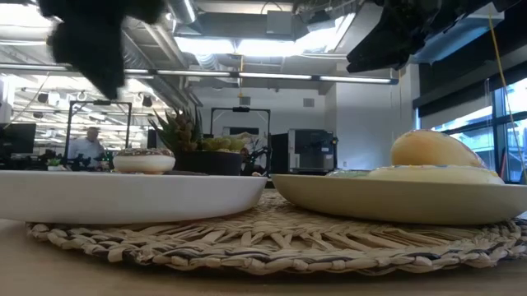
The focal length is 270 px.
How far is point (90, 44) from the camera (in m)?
0.225
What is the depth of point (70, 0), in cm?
20.9
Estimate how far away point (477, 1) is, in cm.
33.7
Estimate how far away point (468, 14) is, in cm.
35.0
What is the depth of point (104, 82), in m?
0.263
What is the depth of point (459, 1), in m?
0.335
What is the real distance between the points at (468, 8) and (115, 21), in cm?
41.2
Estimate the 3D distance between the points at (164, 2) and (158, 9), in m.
0.013
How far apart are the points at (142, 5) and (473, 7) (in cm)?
40.1
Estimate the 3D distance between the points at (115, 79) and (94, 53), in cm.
2.5
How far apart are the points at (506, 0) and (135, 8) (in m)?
0.453
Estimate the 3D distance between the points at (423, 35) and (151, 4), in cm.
33.5
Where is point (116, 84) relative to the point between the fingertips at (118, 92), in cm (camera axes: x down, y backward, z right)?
-0.4, 1.6, 0.7
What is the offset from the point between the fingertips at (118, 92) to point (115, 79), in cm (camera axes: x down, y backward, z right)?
-0.8, 1.7, 0.7
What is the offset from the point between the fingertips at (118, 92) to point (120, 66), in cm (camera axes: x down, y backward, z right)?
-2.0, 1.5, 1.0
